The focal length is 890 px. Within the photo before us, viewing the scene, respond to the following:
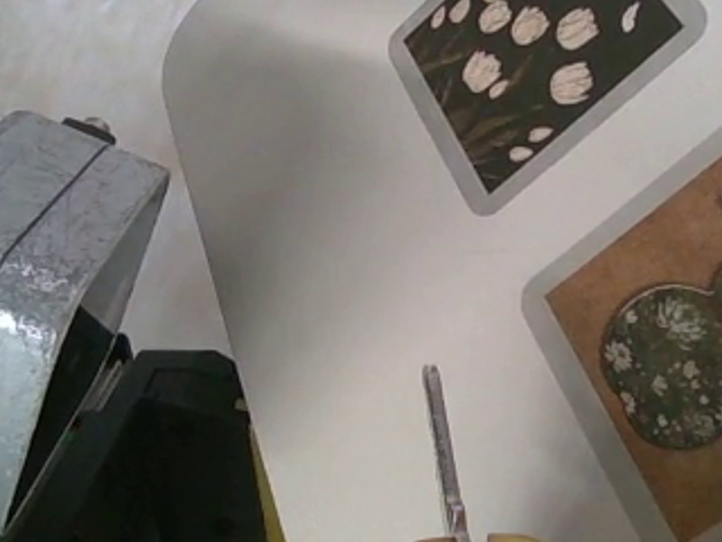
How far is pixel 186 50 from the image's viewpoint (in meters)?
0.181

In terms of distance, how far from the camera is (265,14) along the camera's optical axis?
167 mm

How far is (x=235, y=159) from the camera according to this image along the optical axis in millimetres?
163

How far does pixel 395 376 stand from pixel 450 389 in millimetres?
10

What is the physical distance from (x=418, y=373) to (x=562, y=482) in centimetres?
2.6

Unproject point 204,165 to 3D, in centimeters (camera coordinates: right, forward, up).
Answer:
(-2.9, 16.8, 1.9)

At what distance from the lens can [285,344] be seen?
0.145 meters

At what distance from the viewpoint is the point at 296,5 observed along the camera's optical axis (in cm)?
16.2

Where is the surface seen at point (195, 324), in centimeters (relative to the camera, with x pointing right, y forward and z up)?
(-5.2, 28.9, -1.7)

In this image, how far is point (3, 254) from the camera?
110mm

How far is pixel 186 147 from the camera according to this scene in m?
0.173

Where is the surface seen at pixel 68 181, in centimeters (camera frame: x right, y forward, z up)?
(-3.9, 12.4, 1.2)

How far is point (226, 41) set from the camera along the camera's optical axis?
0.568ft

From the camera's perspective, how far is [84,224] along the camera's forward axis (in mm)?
119

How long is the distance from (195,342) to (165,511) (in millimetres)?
107

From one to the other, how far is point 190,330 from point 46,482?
0.134 metres
